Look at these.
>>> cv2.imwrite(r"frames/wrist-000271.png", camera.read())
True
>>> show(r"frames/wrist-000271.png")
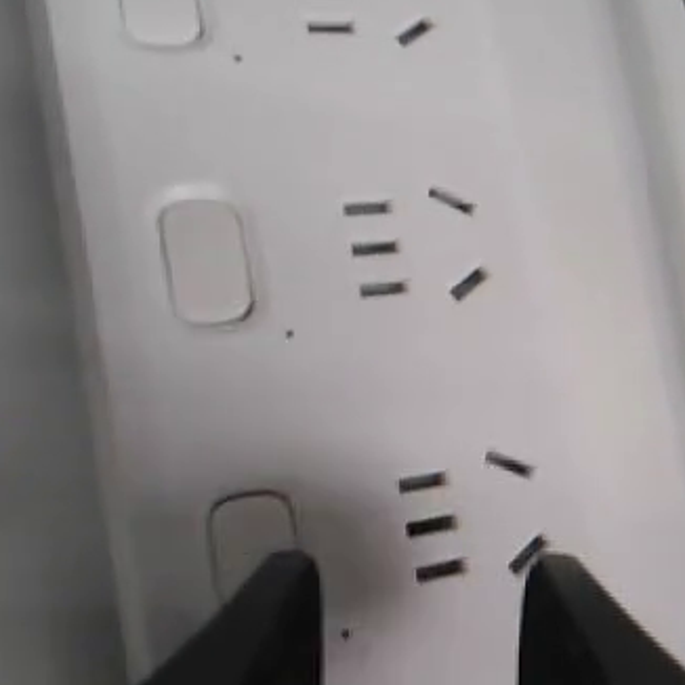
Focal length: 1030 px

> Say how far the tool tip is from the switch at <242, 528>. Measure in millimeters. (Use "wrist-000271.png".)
The switch at <242, 528> is 34 mm away.
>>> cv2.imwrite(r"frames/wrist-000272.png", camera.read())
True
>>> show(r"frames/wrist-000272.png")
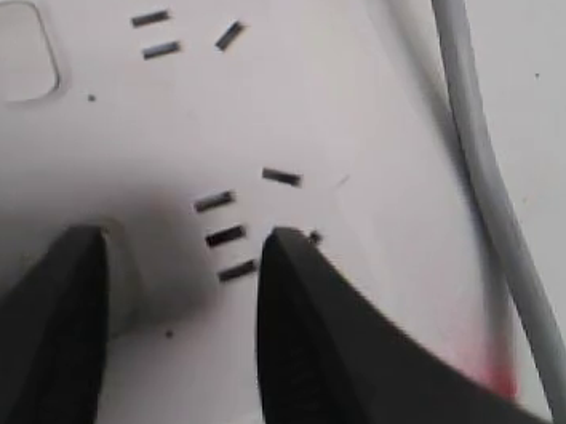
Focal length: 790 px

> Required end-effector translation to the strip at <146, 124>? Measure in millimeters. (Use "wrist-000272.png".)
I'd say 6 mm left, 21 mm up and 31 mm forward.
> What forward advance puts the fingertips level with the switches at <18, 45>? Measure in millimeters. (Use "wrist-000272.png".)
The switches at <18, 45>: 32 mm.
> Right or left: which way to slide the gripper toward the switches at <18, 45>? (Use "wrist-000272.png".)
Pretty sure it's left.
